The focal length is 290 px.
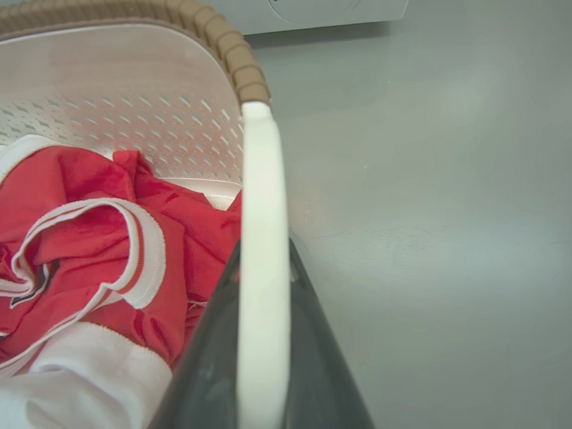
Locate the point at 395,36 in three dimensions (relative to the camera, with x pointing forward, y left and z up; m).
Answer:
(0.353, -0.125, 0.204)

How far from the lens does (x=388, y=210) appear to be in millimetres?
292

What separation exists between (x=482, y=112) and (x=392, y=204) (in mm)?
148

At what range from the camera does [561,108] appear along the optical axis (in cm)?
31.3

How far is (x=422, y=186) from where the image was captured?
296 millimetres

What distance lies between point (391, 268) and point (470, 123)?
0.181 metres

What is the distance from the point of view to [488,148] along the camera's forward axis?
1.045ft

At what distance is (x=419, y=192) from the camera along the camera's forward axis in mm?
295

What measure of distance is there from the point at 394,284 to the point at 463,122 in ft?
0.623

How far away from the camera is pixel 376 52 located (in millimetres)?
350

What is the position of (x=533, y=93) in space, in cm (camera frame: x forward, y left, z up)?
(32.5, -26.6, 13.0)

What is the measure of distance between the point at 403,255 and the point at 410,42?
24.5 centimetres

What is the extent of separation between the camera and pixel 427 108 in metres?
0.323

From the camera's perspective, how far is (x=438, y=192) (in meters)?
0.294

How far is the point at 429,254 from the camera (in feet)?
0.890

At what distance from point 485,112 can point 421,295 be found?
211mm

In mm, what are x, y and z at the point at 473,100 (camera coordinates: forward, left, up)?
(327, -201, 121)

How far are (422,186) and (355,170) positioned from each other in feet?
0.221
